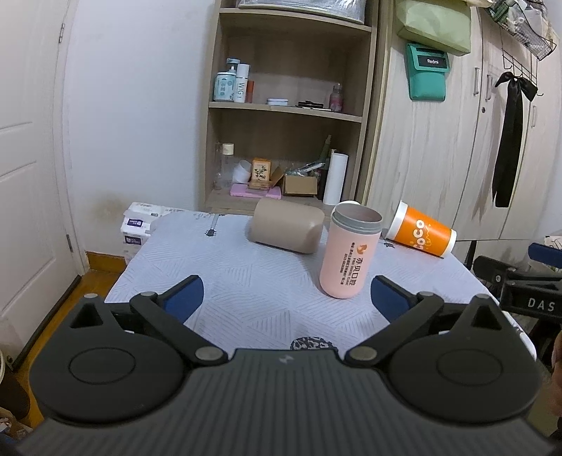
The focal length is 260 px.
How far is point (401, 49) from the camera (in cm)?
59.1
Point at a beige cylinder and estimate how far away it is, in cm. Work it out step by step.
Position in the image: (281, 223)
Endpoints: (252, 218), (321, 232)
Size in pixels = sqrt((321 - 252)^2 + (232 - 218)^2) = 70 px
Physical size: about 10.8 cm
Distance from the camera = focal length * physical size / size in pixels = 260 * 10.8 / 70 = 40.1 cm
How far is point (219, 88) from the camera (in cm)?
68.7
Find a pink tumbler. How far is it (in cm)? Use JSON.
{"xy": [354, 233], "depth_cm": 28.0}
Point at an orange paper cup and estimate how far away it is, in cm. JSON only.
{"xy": [412, 228], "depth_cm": 45.2}
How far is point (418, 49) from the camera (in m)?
0.556
